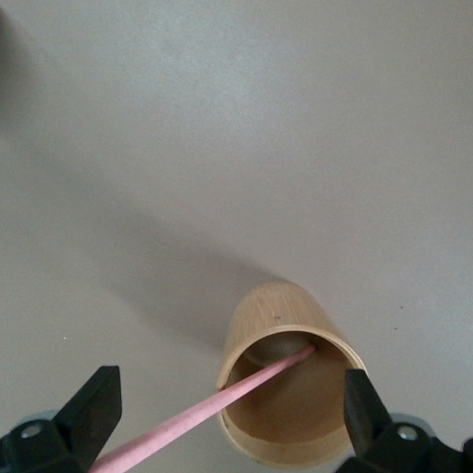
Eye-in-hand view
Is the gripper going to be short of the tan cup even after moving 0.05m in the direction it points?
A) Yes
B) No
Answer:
A
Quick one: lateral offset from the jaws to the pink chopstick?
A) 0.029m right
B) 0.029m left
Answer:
B
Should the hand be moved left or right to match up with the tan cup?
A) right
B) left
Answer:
A
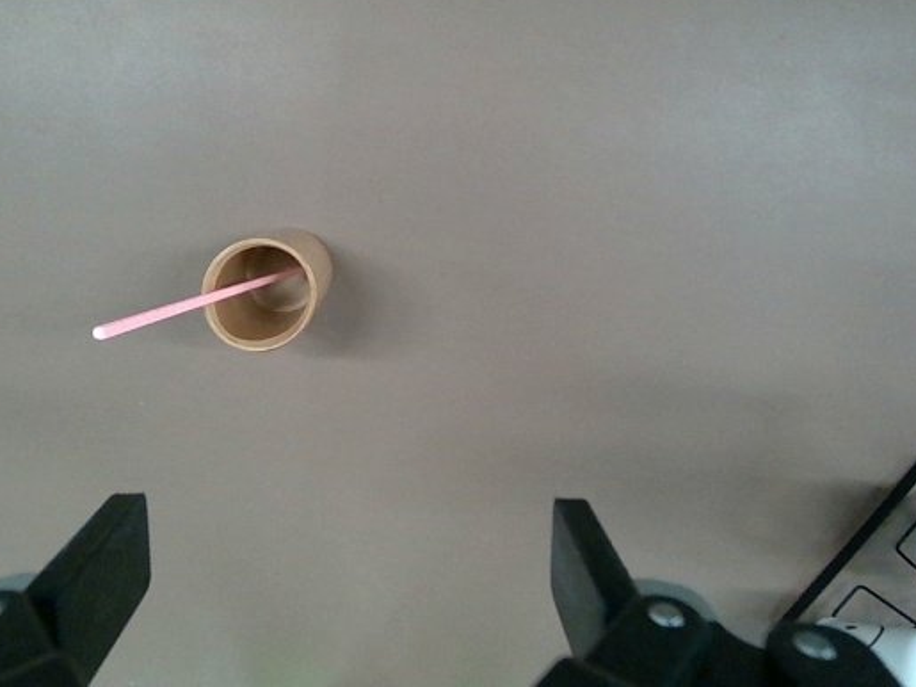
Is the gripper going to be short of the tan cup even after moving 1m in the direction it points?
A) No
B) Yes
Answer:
A
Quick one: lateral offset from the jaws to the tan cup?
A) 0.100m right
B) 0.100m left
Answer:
B
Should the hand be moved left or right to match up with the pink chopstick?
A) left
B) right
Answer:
A
